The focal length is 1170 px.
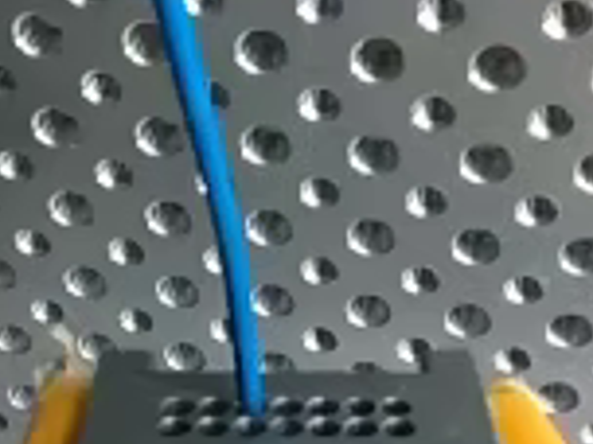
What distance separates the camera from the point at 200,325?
251 mm

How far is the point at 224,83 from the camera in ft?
0.685

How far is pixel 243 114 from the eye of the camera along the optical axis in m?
0.213

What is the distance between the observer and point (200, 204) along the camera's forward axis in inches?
8.97

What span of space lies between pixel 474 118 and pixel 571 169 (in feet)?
0.066

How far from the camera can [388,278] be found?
0.234m

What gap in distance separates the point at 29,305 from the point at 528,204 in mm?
110

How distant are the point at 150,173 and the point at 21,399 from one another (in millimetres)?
85

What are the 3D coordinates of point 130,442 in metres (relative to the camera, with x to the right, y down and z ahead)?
(-0.016, 0.021, 0.110)

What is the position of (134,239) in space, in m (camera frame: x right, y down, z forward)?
(-0.033, 0.004, 0.237)

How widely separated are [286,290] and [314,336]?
17mm

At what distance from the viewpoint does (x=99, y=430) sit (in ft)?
0.368

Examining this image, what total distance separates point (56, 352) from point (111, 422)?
156 mm

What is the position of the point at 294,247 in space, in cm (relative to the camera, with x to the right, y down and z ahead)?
(0.0, 0.5, 23.2)

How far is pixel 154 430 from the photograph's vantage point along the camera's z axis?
11.2cm

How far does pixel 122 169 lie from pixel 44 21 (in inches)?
1.35

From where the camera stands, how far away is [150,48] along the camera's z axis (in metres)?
0.209

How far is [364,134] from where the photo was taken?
0.694ft
